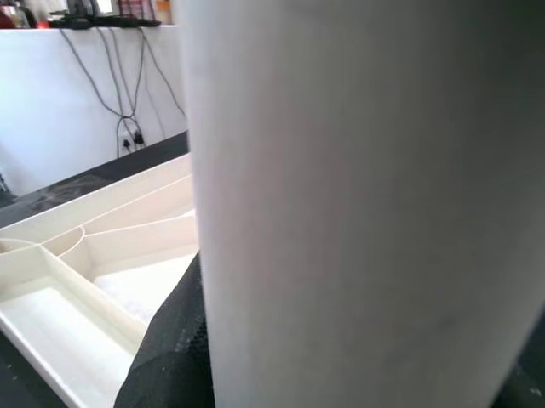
ok so the surface at (82, 200) and the surface at (381, 334), which one is further away from the camera in this shot
the surface at (82, 200)
ok so the leg located at (365, 205) and the surface at (149, 178), which one is further away from the camera in this shot
the surface at (149, 178)
What's the camera depth reading for the surface at (282, 302)?
roughly 58 millimetres
how far away is the surface at (329, 105) from the camera in this shot
roughly 45 millimetres
Is the surface at (347, 35) at less than 60 millimetres from the camera?
yep
